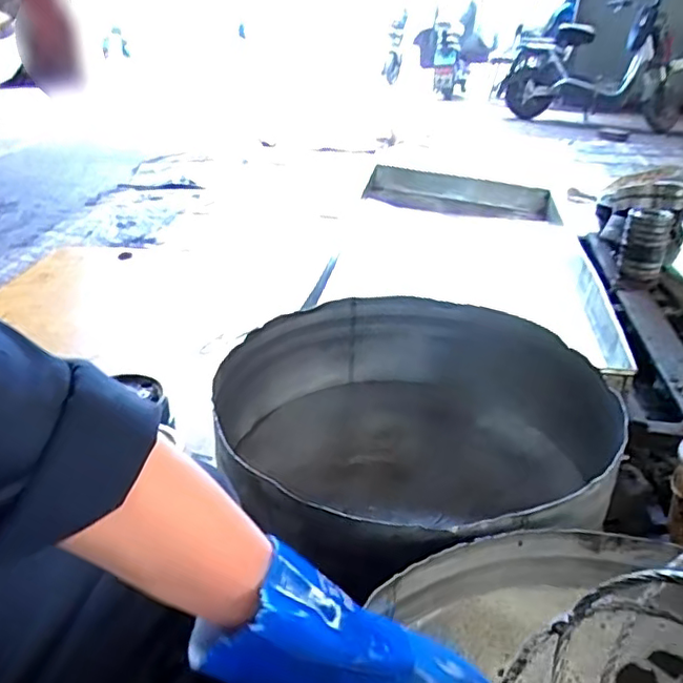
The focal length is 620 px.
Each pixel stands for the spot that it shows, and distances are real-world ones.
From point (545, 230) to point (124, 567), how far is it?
6.613ft

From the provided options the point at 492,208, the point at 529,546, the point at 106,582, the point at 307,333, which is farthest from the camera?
the point at 492,208

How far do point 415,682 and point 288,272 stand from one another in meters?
1.836

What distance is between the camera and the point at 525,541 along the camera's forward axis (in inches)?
25.01

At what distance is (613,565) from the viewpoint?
63.9 cm

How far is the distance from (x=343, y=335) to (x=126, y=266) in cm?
131.0

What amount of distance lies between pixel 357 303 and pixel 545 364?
334 millimetres

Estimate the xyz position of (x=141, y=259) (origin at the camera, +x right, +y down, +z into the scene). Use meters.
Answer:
(-0.697, -0.287, 2.146)

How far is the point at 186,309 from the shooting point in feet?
7.034

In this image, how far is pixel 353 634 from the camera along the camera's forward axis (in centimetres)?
39.3

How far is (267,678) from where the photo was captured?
388 millimetres

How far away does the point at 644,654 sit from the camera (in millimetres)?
601

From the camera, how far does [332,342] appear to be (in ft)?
3.668

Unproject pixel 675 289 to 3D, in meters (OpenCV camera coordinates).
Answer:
(0.910, -0.142, 1.683)

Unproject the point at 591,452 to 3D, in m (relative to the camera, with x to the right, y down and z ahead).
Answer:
(0.371, 0.165, 0.917)

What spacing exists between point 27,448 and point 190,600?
14.6 cm

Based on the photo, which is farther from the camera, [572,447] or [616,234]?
[616,234]

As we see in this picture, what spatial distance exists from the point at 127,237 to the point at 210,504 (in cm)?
206.2

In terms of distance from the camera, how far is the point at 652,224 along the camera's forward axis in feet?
5.292

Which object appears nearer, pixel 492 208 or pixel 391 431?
pixel 391 431

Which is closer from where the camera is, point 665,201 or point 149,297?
point 665,201

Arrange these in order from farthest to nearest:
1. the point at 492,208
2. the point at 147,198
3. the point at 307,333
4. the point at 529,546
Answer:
1. the point at 147,198
2. the point at 492,208
3. the point at 307,333
4. the point at 529,546

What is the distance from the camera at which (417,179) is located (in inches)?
85.42
